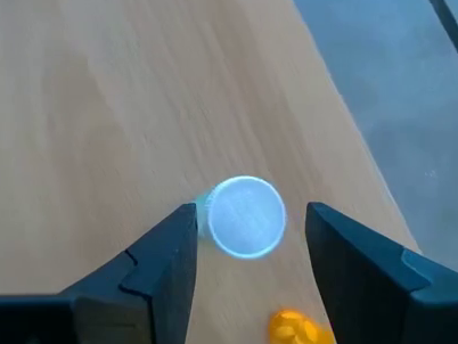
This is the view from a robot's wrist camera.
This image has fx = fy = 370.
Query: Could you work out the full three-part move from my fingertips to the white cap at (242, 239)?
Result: 5 mm left, 7 mm down, 2 mm back.
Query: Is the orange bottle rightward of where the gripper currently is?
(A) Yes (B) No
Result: A
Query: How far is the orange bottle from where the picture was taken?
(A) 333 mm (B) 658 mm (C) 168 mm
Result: C
